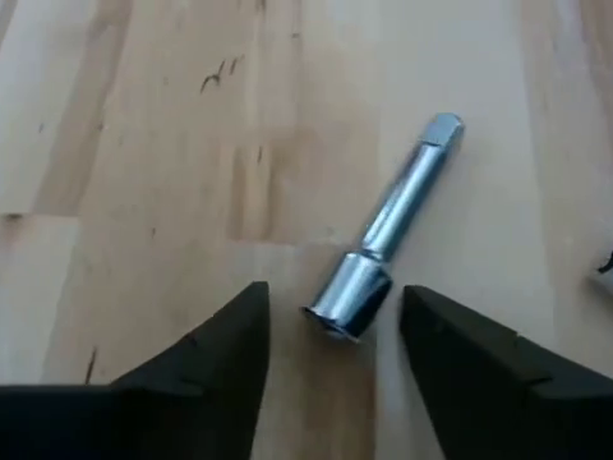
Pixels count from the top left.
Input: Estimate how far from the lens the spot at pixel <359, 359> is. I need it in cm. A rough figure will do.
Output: 11 centimetres
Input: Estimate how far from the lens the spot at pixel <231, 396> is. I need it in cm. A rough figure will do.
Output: 7 centimetres
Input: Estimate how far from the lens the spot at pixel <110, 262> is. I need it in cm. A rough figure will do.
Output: 13 centimetres
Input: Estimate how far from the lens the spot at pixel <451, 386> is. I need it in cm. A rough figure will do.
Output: 8 centimetres
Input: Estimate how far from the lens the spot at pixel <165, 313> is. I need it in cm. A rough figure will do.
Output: 12 centimetres
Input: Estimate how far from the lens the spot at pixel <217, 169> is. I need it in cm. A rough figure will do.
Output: 13 centimetres
